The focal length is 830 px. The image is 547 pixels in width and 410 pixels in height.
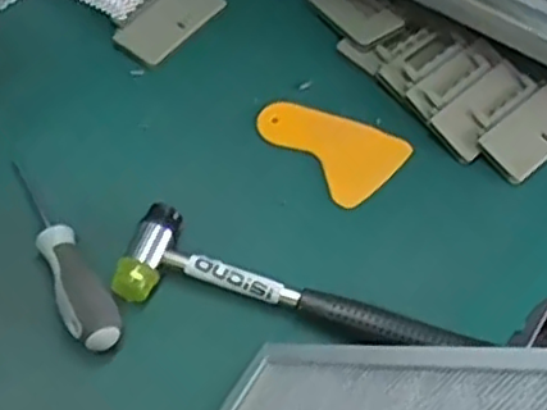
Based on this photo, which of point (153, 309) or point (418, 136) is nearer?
point (153, 309)

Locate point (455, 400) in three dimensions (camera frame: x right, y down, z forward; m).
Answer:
(0.078, 0.084, 0.353)

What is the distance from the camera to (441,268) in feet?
1.754

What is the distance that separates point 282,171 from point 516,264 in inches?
6.60

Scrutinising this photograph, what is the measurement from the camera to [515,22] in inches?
22.04

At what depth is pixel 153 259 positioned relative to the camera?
508 mm

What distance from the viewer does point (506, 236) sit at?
1.799 ft

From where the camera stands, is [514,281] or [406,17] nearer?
[514,281]

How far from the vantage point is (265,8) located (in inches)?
25.58

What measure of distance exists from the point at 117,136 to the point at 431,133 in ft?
0.719

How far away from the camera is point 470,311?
1.699 ft

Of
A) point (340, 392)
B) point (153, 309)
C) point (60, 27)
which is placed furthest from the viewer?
point (60, 27)

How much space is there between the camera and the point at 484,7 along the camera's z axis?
564 mm

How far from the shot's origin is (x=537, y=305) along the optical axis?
0.511m

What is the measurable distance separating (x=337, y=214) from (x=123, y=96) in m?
0.178

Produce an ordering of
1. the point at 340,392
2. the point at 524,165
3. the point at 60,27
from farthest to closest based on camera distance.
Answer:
the point at 60,27, the point at 524,165, the point at 340,392

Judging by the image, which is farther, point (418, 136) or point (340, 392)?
point (418, 136)

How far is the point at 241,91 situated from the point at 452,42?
0.162 metres

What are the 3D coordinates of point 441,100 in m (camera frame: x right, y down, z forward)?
(0.120, -0.074, 0.588)

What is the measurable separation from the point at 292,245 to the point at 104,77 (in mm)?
190

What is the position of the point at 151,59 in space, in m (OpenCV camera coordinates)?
(-0.089, -0.107, 0.614)

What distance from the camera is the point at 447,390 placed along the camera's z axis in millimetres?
359

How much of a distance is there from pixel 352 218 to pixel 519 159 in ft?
0.408
